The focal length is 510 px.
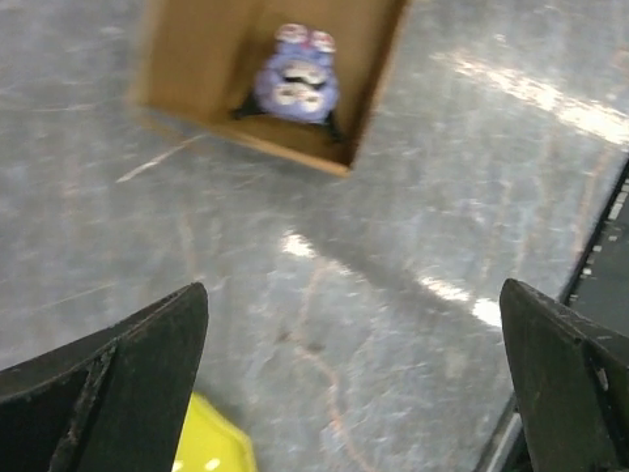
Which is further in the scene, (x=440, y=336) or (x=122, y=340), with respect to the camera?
(x=440, y=336)

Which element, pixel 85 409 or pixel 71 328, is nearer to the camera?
pixel 85 409

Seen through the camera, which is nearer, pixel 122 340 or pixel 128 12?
pixel 122 340

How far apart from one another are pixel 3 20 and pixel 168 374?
33.6 centimetres

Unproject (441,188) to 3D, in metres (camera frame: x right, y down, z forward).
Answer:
(0.092, -0.034, 0.366)

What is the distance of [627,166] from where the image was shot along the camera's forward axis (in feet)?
1.184

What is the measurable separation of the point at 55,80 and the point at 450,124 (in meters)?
0.273

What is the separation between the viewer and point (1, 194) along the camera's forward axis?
374 millimetres

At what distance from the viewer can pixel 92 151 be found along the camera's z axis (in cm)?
36.7

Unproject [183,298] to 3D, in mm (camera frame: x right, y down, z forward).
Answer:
(-34, 16, 136)

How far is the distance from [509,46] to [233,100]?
0.643ft

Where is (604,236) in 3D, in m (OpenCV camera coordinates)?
(0.219, 0.000, 0.369)

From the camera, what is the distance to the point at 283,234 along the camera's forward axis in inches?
14.75

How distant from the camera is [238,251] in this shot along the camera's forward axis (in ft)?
1.238

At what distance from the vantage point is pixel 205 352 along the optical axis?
39.1 cm

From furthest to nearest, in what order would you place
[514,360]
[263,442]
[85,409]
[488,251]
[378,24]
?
[263,442]
[488,251]
[378,24]
[514,360]
[85,409]

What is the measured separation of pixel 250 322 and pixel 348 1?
0.238 metres

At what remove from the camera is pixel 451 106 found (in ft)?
1.169

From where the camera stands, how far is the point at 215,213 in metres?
0.373

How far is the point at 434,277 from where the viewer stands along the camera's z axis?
14.88 inches

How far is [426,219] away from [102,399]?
305 millimetres

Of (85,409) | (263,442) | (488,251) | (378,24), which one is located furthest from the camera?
(263,442)

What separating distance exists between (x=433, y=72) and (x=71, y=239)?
282mm
